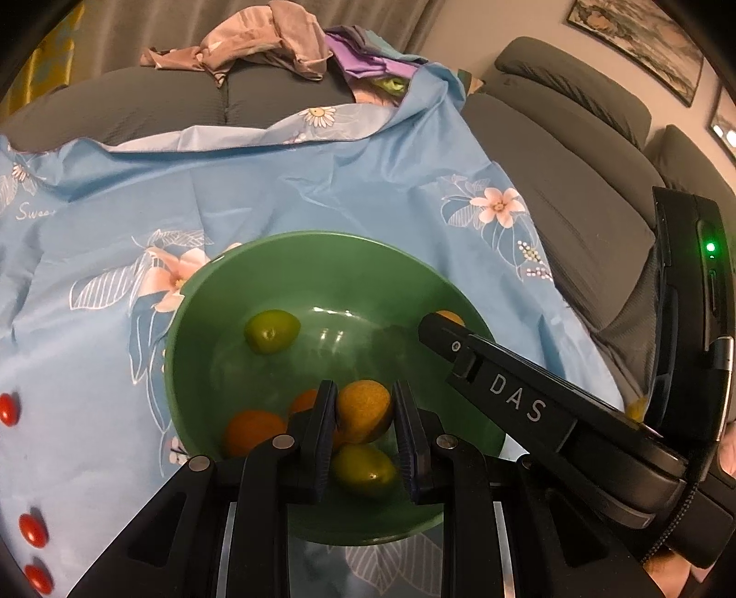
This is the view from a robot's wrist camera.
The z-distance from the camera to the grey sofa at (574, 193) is 50.2 centimetres.
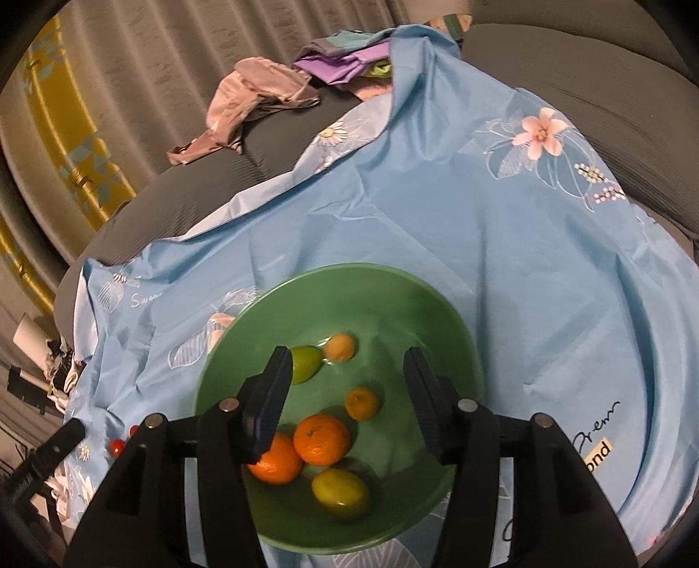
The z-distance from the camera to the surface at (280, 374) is 9.5 centimetres.
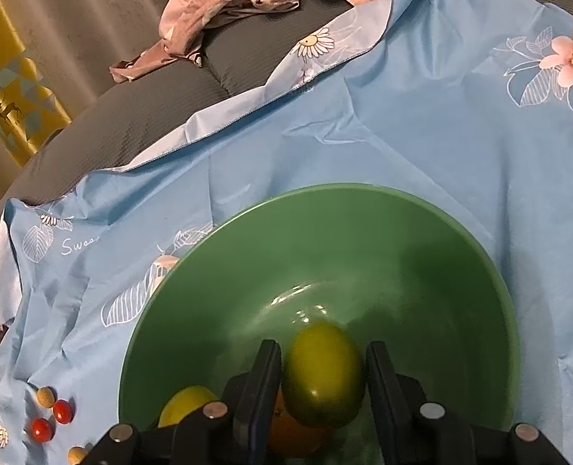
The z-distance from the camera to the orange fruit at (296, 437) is 12.2 centimetres.
